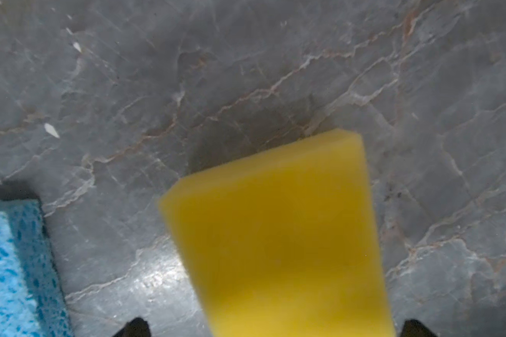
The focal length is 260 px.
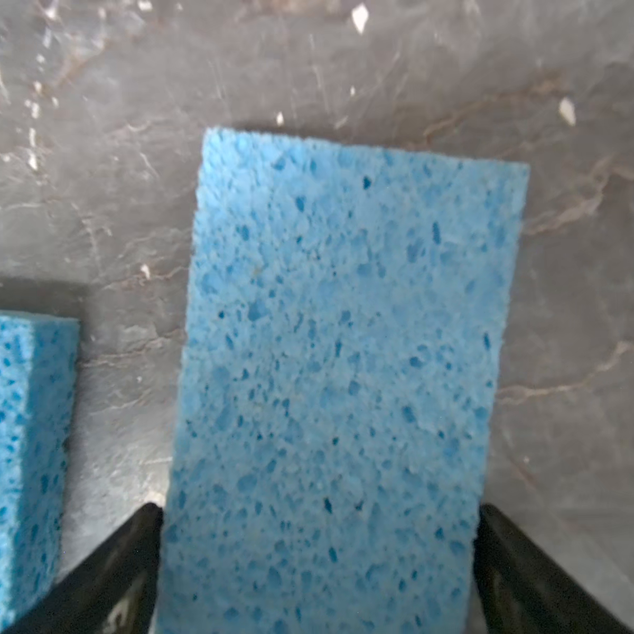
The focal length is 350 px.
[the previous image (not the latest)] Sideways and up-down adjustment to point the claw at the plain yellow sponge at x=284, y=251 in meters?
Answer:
right by 0.001 metres and up by 0.028 metres
